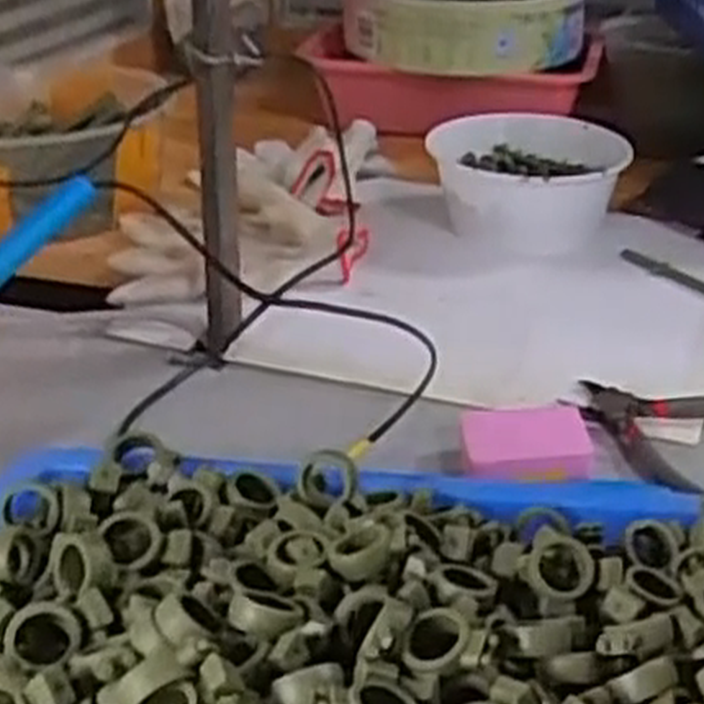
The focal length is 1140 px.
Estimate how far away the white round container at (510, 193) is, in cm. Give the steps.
Opposite edges: (425, 149), (634, 151)
Physical span ≈ 18.1 cm
Span in the image = √((634 − 425)² + (151 − 149)²) = 209 px
Depth = focal length × physical span ÷ span in the image = 1140 × 18.1 ÷ 209 = 98.7 cm
